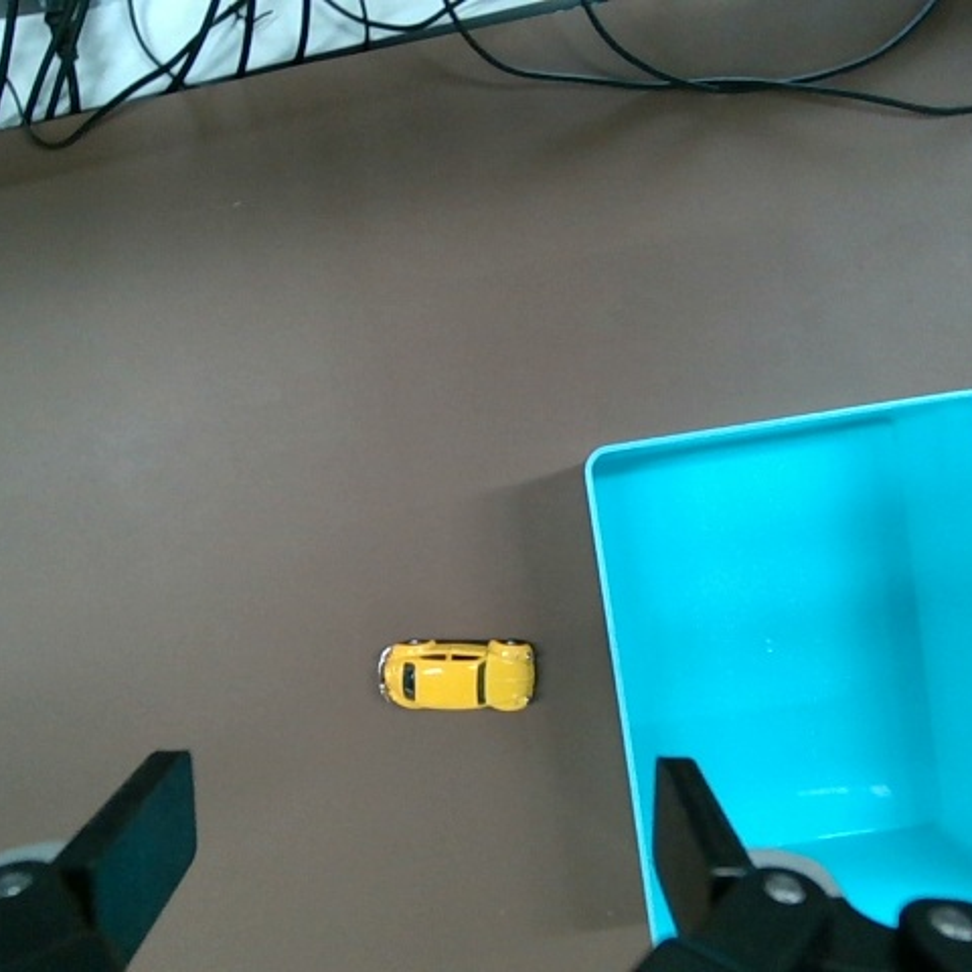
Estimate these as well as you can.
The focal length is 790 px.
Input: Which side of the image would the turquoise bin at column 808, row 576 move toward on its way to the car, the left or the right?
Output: Left
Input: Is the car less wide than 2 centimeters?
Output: No
